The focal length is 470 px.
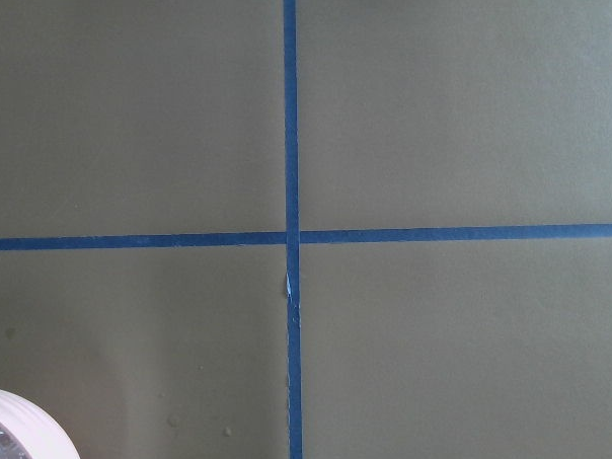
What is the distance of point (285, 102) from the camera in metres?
0.378

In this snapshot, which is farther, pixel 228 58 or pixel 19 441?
pixel 228 58

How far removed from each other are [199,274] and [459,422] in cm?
23.0

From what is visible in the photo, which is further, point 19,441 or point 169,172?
point 169,172

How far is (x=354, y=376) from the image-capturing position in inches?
14.25

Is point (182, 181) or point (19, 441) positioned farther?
point (182, 181)

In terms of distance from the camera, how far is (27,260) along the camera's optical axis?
0.381 m

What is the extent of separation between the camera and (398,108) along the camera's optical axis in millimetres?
373

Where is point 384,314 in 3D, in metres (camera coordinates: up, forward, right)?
(-0.066, 0.364, 0.061)

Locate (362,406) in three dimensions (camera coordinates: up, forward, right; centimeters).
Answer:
(-13.6, 36.0, 4.3)

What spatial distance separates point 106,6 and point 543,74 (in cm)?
36.2

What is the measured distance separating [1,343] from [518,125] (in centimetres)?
44.8

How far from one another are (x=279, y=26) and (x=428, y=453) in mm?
355

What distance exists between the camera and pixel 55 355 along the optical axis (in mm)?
374

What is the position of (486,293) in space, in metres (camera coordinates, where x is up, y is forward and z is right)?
(-0.049, 0.361, 0.139)

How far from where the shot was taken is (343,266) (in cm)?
36.8

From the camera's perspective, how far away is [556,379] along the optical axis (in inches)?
13.98

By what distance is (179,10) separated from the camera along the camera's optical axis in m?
0.387

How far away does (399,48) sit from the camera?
1.234 feet

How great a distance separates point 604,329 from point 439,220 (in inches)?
5.81

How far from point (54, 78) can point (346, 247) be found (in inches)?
11.08
